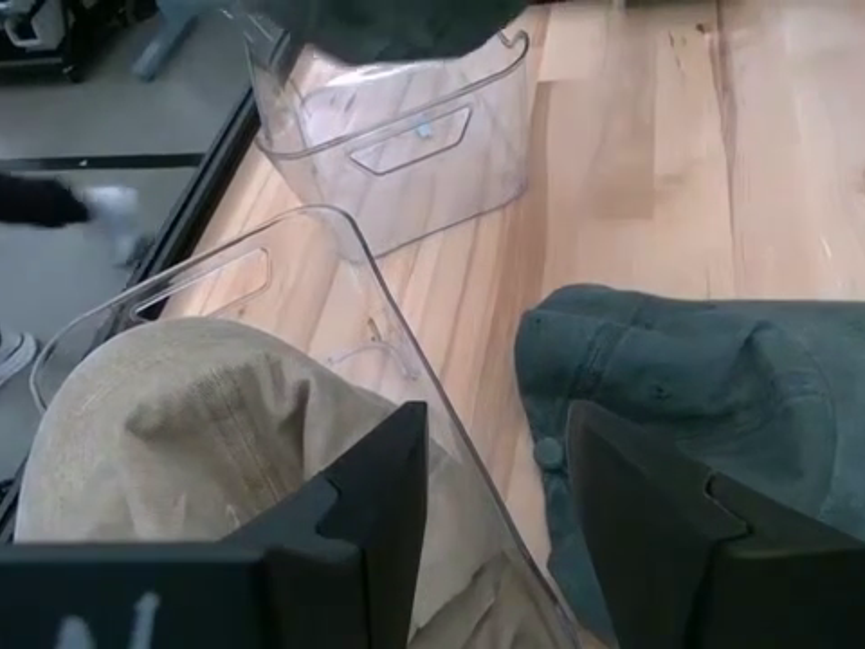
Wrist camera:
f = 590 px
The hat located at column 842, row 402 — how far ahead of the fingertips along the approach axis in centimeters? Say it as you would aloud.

twelve centimetres

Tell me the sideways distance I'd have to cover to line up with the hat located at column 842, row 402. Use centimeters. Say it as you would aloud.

right sixteen centimetres

